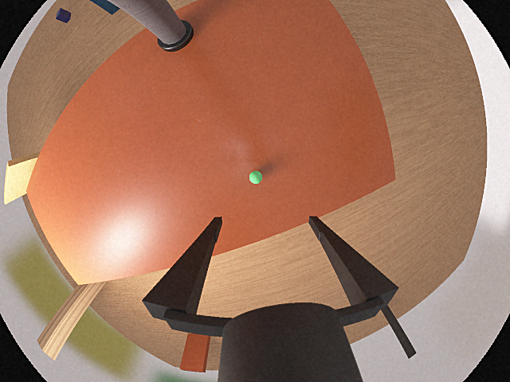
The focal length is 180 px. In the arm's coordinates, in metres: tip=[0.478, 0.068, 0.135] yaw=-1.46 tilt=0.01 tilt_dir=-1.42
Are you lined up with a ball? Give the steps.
Ball: pixel (256, 177)
Going straight down, the gripper lands at: (258, 175)
Error right in the picture ≈ -0.005 m
Error up in the picture ≈ -0.003 m
Picture right, in the arm's axes = (cos(yaw), sin(yaw)) = (cos(-1.46), sin(-1.46)) = (0.111, -0.994)
Picture up, in the arm's axes = (-sin(yaw), cos(yaw)) = (0.994, 0.111)
Move = error right × picture right + error up × picture up = -0.005 × (0.111, -0.994) + (-0.003) × (0.994, 0.111) = (-0.004, 0.005) m
Goal = tip + move = (0.478, 0.068) + (-0.004, 0.005) = (0.474, 0.073) m
Distance to move = √((-0.004)² + 0.005²) = 0.006 m
Lined up (within 0.02 m)? 0.006 < 0.02, so yes
